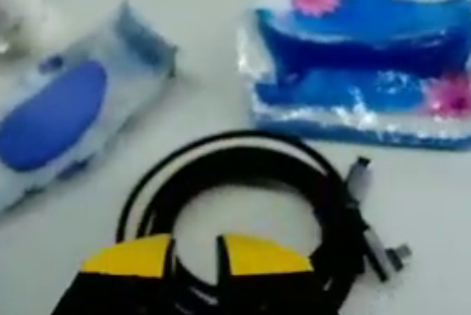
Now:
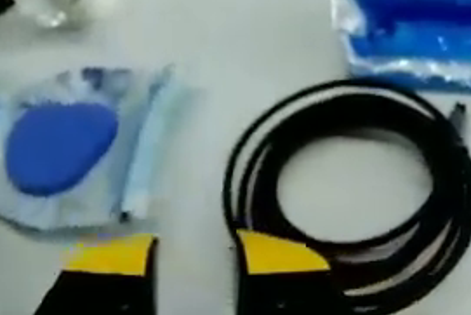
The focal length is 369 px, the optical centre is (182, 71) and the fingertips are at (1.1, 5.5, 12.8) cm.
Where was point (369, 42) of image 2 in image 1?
[277, 89]
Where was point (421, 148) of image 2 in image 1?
[312, 204]
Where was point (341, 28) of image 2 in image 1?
[248, 75]
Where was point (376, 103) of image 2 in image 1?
[269, 156]
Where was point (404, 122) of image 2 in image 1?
[297, 177]
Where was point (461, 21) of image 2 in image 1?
[379, 68]
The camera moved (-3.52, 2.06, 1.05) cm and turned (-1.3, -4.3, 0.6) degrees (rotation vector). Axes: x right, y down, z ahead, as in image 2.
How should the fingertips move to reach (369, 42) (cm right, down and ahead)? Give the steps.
In image 1: (277, 89)
Lens distortion: too large to triangulate
Depth ≈ 18.3 cm
Right of the camera ≈ 10.2 cm
Down from the camera ≈ -1.6 cm
Offset = (right, down, depth) - fingertips = (10.2, -1.6, 18.3) - (1.1, 5.5, 12.8) = (9.1, -7.1, 5.5) cm
Between the fingers? no
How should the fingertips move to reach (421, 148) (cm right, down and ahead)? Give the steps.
In image 1: (312, 204)
Lens distortion: too large to triangulate
Depth ≈ 13.3 cm
Right of the camera ≈ 10.4 cm
Down from the camera ≈ 3.4 cm
Offset = (right, down, depth) - fingertips = (10.4, 3.4, 13.3) - (1.1, 5.5, 12.8) = (9.3, -2.1, 0.5) cm
Between the fingers? no
